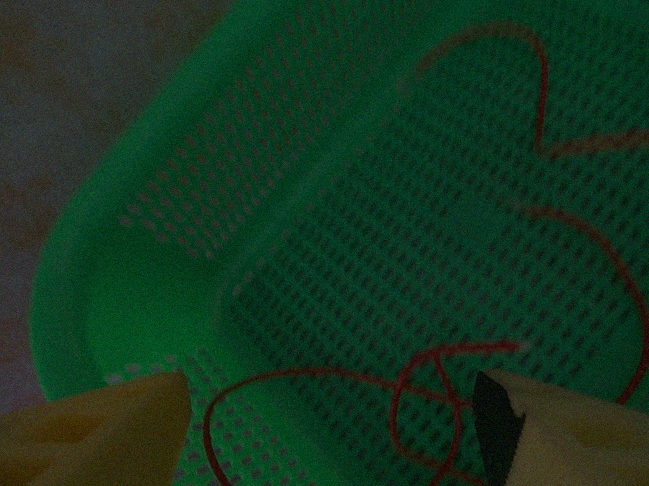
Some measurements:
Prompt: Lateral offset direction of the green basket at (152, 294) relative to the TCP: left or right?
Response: Left

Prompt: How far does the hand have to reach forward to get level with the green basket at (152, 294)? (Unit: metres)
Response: 0.110 m

